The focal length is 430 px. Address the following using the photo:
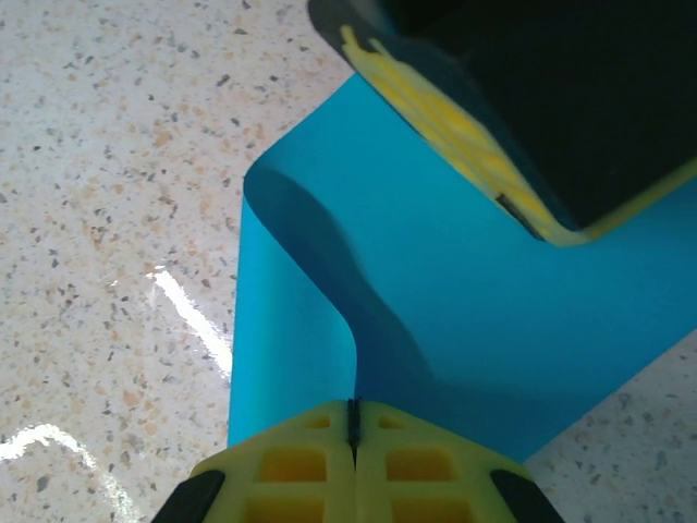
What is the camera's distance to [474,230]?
0.10 meters

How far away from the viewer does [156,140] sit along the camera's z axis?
12.4 centimetres

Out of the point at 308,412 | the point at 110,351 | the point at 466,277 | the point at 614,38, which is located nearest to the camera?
the point at 614,38

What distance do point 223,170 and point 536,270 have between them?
0.283 ft

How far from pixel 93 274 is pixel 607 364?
14.1 cm

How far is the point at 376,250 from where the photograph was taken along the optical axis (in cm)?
10.9

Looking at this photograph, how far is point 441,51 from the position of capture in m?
0.04

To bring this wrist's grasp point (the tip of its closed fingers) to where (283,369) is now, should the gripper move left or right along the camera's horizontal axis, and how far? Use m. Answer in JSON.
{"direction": "left", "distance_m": 0.019}

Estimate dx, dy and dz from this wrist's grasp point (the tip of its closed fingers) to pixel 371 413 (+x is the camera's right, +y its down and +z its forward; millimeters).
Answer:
(3, -6, -10)

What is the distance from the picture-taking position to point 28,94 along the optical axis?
0.13m

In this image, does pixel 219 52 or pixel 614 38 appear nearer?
pixel 614 38

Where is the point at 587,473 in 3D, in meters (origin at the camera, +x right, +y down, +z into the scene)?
(0.055, 0.048, 0.099)

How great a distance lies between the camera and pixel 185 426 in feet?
0.39

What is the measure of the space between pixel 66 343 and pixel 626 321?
153 mm

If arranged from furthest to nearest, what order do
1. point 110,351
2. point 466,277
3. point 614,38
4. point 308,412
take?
point 110,351 → point 466,277 → point 308,412 → point 614,38

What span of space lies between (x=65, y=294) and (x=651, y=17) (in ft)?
0.49

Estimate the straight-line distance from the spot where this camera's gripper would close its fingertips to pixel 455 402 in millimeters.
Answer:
26

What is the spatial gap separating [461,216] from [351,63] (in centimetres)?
4.7

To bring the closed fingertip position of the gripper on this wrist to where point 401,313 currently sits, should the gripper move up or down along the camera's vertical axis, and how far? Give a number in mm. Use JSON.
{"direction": "up", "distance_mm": 23}

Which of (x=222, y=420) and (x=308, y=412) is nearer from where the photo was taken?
(x=308, y=412)

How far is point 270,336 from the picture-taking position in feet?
0.36

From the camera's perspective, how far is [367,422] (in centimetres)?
7.9

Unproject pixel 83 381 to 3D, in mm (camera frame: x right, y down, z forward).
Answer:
(-80, 35, 127)

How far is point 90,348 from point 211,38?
98 millimetres

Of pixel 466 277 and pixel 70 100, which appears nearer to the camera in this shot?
pixel 466 277

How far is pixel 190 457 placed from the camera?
0.12 metres

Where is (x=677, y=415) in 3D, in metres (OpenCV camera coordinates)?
(0.074, 0.034, 0.095)
